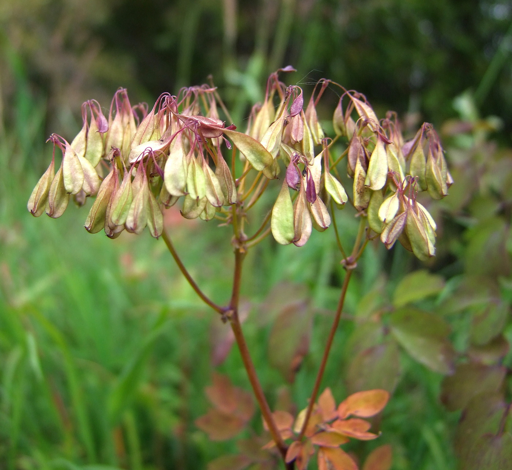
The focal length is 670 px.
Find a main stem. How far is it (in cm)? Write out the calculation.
Position in the image: (248, 357)
Opposite edges: (235, 249), (288, 467)
Apparent span = sqrt((288 - 235)^2 + (467 - 249)^2) = 224 px
Actual span: about 5.1 cm
Distance from the camera = focal length * actual span / apparent span = 670 * 5.1 / 224 = 15.3 cm
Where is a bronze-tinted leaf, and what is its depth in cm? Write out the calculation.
Position in the image: (424, 338)
Opposite edges: (397, 310), (453, 369)
Apparent span = sqrt((453 - 397)^2 + (369 - 310)^2) = 81 px
Actual span: about 2.1 cm
Distance from the camera = focal length * actual span / apparent span = 670 * 2.1 / 81 = 17.4 cm
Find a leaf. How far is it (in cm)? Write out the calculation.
Position in the image: (290, 338)
Opposite edges: (282, 374), (298, 301)
Apparent span = sqrt((298 - 282)^2 + (374 - 301)^2) = 75 px
Actual span: about 2.1 cm
Distance from the camera = focal length * actual span / apparent span = 670 * 2.1 / 75 = 18.8 cm
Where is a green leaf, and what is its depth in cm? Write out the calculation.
Position in the image: (470, 384)
Opposite edges: (440, 398), (505, 367)
Apparent span = sqrt((505 - 440)^2 + (398 - 367)^2) = 72 px
Actual span: about 1.9 cm
Distance from the camera = focal length * actual span / apparent span = 670 * 1.9 / 72 = 17.7 cm
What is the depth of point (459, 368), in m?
0.181
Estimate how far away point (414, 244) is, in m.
0.139
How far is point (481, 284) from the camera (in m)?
0.190
